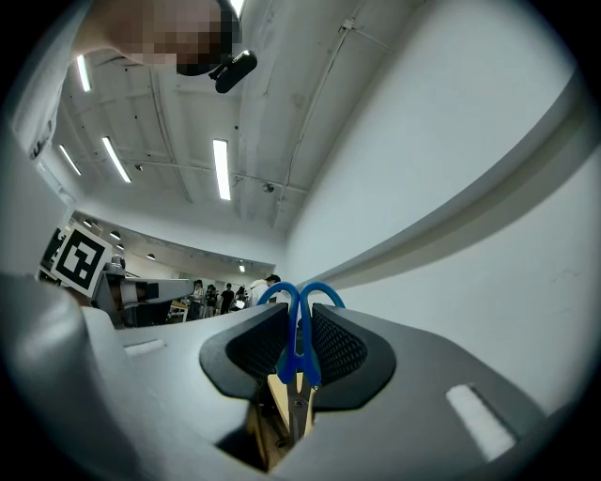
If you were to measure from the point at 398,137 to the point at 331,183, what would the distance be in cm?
88.4

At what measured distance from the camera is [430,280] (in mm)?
492

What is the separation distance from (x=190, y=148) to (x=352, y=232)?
309.4 cm

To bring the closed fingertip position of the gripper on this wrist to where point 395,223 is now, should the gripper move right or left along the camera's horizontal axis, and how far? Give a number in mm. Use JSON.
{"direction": "right", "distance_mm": 450}

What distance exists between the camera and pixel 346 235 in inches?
40.02

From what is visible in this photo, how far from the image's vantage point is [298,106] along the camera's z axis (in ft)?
4.613

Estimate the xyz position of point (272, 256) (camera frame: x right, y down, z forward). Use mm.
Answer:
(-714, 507, 3378)

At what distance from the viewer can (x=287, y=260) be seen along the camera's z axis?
2927mm

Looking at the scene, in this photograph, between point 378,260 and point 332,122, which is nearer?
point 378,260

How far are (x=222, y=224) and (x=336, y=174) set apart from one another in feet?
9.954

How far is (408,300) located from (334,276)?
79.1 cm

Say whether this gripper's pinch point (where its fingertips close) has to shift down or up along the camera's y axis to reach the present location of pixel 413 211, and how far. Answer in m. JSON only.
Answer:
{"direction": "up", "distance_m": 0.157}

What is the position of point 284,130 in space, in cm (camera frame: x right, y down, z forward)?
(-25.2, -147.5, 169.8)

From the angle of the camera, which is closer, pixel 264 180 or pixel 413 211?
pixel 413 211

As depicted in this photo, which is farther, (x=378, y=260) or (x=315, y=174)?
(x=315, y=174)

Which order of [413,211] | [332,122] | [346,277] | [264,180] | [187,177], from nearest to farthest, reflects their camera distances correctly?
1. [413,211]
2. [346,277]
3. [332,122]
4. [264,180]
5. [187,177]

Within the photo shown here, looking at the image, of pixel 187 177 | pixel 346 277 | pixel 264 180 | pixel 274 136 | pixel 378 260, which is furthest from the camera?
pixel 187 177

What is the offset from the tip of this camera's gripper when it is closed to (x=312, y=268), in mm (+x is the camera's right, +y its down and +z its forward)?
(117, 300, 1423)

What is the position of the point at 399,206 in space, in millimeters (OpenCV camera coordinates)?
(463, -142, 590)

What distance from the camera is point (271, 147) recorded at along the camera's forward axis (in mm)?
1951

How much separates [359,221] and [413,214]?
398mm

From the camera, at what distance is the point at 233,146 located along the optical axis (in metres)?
1.999

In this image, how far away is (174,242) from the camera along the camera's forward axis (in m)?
2.699

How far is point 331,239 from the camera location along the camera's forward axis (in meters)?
1.239

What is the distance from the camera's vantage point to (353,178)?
3.468 feet

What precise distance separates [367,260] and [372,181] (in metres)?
0.530

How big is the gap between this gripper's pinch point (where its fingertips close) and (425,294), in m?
0.726
